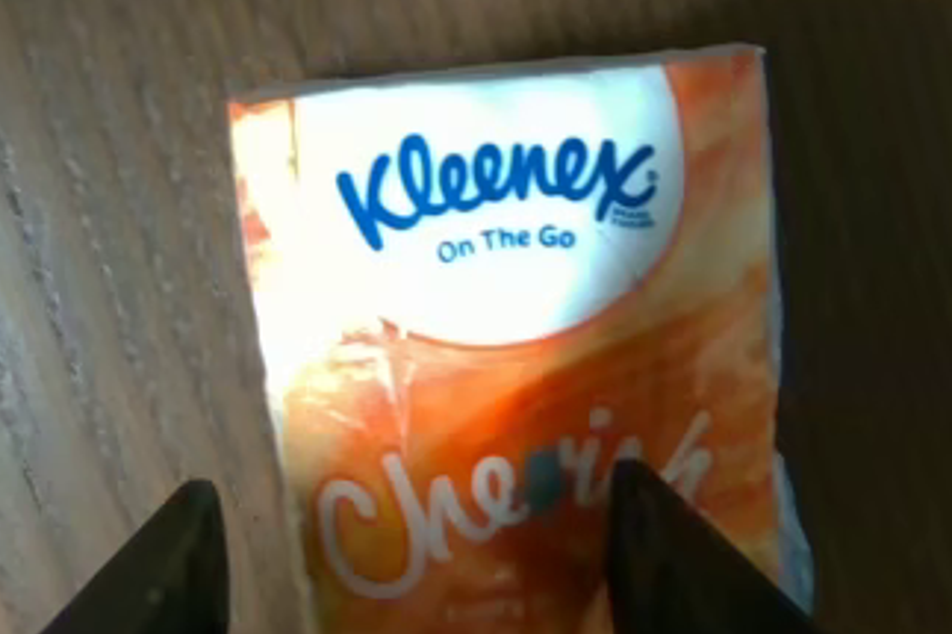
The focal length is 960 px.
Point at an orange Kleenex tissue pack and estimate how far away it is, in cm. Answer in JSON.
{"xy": [508, 219], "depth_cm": 8.6}
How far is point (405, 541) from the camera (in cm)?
8.7
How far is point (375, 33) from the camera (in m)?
0.114
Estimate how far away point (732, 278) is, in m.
0.093
